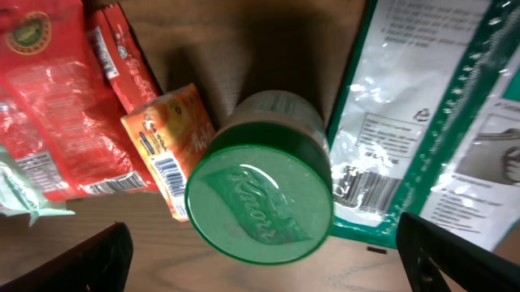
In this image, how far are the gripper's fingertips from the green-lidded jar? Roughly 21 mm.
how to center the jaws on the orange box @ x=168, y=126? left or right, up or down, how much Left: 49 mm and up: 20 mm.
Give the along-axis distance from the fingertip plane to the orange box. Roughly 63 mm.
